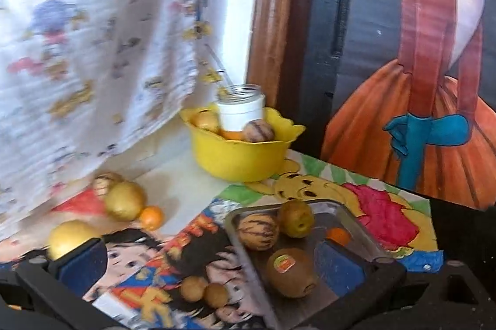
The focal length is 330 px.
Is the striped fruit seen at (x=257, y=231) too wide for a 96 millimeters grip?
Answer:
no
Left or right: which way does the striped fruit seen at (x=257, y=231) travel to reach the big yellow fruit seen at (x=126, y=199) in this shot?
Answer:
left
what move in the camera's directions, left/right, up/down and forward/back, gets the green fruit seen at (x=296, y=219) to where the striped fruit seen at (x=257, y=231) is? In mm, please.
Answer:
55 left, 10 down and 20 back
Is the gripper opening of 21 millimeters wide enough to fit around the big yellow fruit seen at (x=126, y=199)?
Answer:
no
